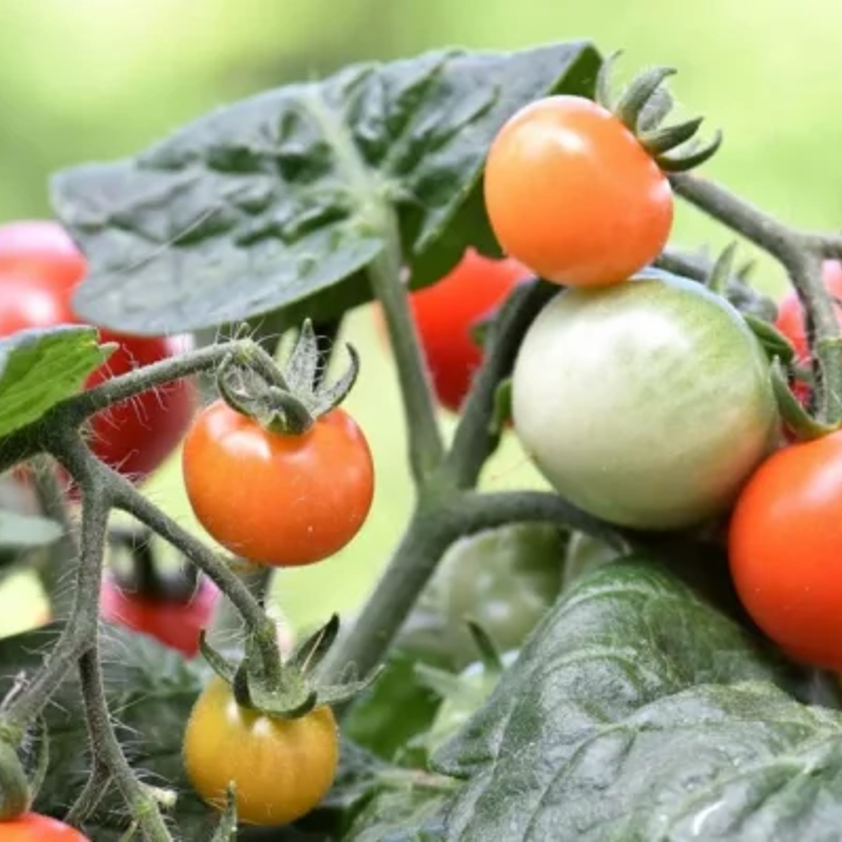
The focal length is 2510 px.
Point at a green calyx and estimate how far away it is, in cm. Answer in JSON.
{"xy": [290, 676], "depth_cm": 23.6}
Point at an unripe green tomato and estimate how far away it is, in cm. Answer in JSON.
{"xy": [644, 402], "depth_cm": 25.1}
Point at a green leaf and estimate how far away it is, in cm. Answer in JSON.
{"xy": [300, 190], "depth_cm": 30.7}
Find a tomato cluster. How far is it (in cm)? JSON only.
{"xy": [714, 431], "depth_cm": 25.1}
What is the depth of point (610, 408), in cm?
25.2
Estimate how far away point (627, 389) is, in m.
0.25
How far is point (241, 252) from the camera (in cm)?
30.0
